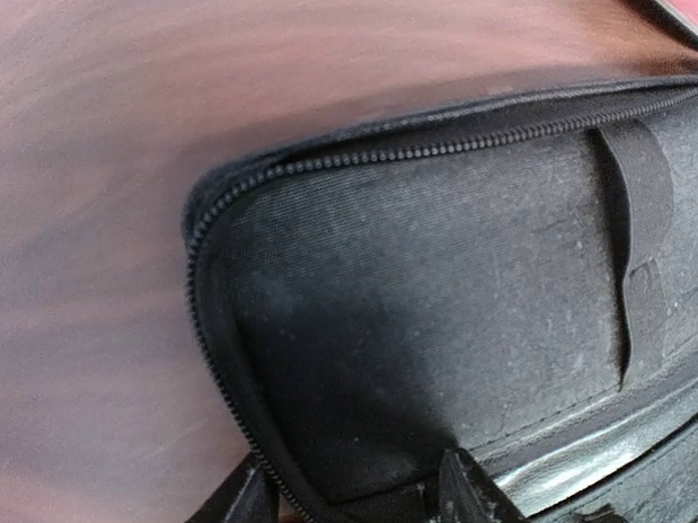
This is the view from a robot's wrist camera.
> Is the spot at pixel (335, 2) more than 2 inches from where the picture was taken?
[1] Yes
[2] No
[1]
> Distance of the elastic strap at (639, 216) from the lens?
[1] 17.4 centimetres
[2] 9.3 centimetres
[2]
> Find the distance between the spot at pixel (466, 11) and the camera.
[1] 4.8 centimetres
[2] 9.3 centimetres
[2]
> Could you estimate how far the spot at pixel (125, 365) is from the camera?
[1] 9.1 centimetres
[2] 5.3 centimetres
[1]
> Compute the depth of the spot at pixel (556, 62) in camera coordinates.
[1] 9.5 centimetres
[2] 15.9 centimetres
[1]
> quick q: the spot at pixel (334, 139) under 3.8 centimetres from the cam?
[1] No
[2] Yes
[1]
